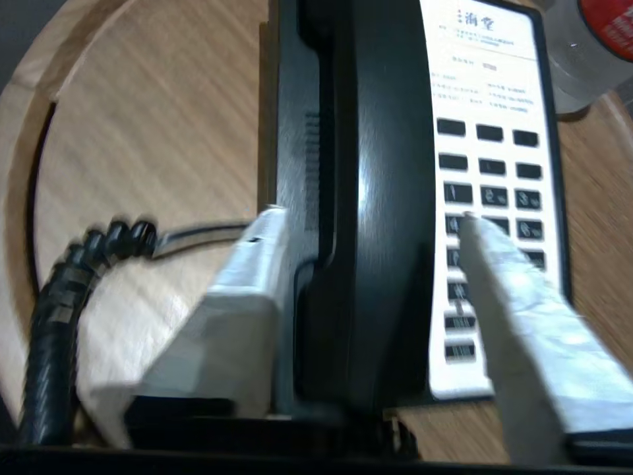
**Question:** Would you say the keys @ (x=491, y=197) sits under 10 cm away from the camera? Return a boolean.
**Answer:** False

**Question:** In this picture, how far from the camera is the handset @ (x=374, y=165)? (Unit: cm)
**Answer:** Roughly 14.8 cm.

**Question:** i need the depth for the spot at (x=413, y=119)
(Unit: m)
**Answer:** Roughly 0.154 m.

